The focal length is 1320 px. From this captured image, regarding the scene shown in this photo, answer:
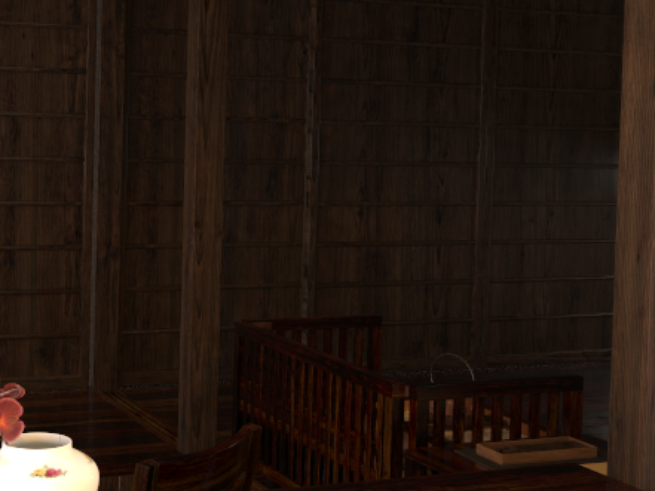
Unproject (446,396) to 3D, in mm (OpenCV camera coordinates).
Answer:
(320, 411, 3666)

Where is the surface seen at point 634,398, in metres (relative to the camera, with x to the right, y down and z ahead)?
(0.58, 0.29, 2.59)

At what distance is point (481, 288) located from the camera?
21.7 feet

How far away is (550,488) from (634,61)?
0.83 m

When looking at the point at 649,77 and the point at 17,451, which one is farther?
the point at 649,77

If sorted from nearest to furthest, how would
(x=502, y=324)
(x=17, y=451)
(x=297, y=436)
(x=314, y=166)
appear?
(x=17, y=451)
(x=297, y=436)
(x=314, y=166)
(x=502, y=324)

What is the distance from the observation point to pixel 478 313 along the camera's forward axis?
663 cm

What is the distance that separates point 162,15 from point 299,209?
112 cm

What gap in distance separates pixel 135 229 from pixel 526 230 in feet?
6.74

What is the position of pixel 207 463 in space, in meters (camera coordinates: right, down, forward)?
(-0.25, 0.46, 2.78)

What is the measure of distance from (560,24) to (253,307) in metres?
2.14

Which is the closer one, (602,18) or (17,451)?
(17,451)

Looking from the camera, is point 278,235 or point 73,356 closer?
point 73,356

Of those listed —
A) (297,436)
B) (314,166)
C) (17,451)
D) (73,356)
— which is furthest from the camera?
(314,166)

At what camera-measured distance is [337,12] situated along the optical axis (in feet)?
20.1

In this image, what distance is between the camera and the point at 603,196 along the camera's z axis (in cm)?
693

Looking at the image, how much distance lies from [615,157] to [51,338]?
3.08 metres

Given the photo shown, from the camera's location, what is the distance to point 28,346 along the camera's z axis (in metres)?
5.66

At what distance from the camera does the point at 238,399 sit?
4.61 meters

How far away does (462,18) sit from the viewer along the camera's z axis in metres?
6.44

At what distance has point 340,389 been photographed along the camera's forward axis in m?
3.94

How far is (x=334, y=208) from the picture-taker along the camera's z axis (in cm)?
622

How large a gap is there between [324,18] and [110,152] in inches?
47.9
